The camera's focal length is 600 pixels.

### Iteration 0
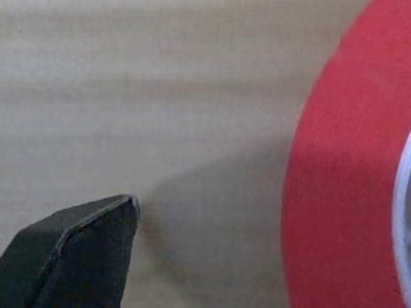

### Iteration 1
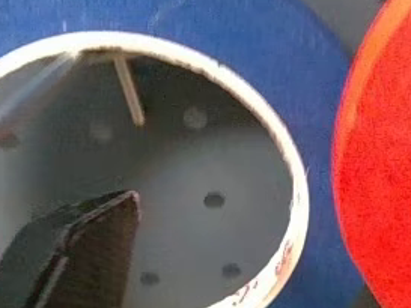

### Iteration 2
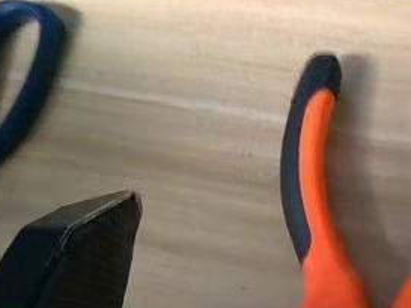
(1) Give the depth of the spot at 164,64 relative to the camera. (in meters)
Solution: 0.225
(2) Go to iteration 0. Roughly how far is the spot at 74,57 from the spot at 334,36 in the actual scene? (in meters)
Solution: 0.049
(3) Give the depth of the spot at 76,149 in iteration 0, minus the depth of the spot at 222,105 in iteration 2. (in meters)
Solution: -0.096
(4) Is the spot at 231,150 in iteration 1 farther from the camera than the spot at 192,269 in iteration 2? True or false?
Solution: false
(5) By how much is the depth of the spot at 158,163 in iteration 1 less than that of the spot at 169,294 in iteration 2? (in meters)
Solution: 0.045
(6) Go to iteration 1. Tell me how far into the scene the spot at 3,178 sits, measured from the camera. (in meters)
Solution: 0.149
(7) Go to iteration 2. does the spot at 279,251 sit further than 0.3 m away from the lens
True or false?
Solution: false
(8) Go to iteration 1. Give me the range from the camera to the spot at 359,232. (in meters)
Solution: 0.111
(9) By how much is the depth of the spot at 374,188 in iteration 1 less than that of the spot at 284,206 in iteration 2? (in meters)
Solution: 0.064
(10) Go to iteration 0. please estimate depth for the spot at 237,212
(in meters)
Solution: 0.107
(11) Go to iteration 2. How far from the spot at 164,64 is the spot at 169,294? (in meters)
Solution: 0.086
